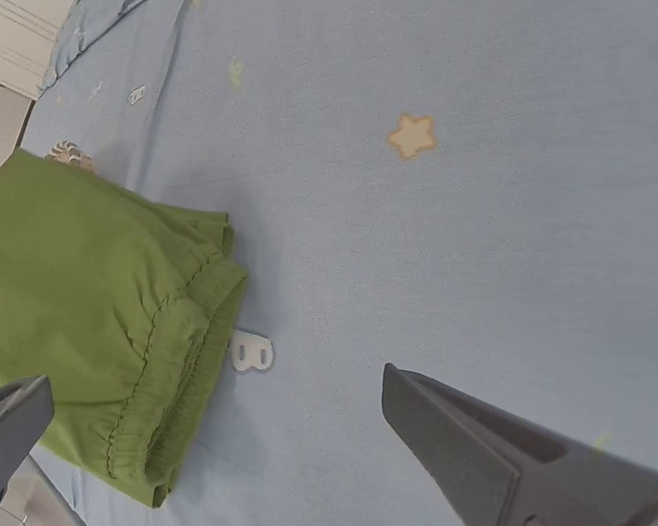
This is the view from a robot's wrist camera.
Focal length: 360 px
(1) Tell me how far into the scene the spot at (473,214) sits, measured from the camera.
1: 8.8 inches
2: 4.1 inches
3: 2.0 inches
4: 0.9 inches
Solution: 1: 8.8 inches
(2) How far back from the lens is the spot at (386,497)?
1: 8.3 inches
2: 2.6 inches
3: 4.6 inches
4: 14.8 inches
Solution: 1: 8.3 inches
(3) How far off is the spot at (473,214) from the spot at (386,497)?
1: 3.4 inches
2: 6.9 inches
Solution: 2: 6.9 inches
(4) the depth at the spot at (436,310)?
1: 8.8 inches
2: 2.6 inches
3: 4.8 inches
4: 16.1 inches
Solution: 1: 8.8 inches
